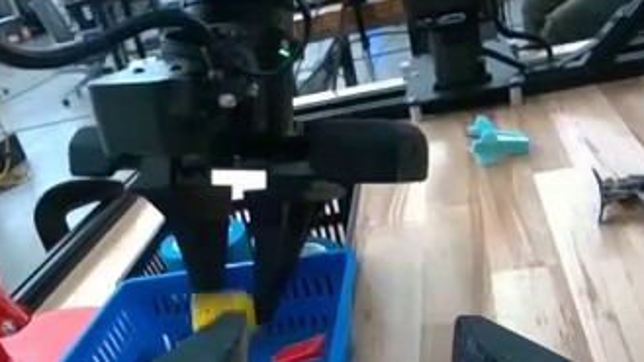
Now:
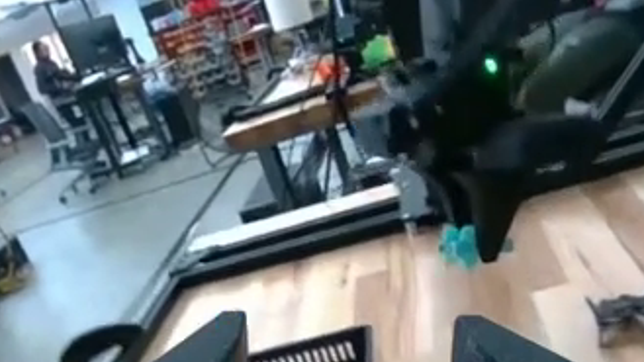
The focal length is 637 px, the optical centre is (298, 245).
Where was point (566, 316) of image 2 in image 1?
[567, 197]
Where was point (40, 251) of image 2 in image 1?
[38, 151]
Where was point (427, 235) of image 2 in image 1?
[433, 122]
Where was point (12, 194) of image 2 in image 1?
[15, 93]
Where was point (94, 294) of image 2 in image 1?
hidden
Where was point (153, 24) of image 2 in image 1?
out of view
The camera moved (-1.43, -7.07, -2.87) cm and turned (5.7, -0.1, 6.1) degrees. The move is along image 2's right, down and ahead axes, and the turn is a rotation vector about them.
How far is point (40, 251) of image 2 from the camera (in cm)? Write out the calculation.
Same point in image 1: (38, 151)
Lens distortion: small
With the camera's turn undone = (38, 151) rotated by (-5.7, 0.1, -6.1) degrees = (36, 243)
Parallax in y = 243 - 251 = -8 px, too small to triangulate
Depth ~ 495.8 cm
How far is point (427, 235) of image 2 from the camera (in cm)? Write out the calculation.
Same point in image 1: (433, 122)
Lens distortion: small
With the camera's turn undone = (433, 122) rotated by (-5.7, 0.1, -6.1) degrees = (422, 173)
Parallax in y = 173 - 235 = -62 px
Pixels from centre = 173 - 245 = -72 px
Depth = (focal length * move down - pixels from centre * move ahead) / parallax = (637 * (-7.07) - (-72) * (-2.87)) / (-62) = (-4503.59 - 206.64) / (-62) = -4710.23 / (-62) = 76.0 cm
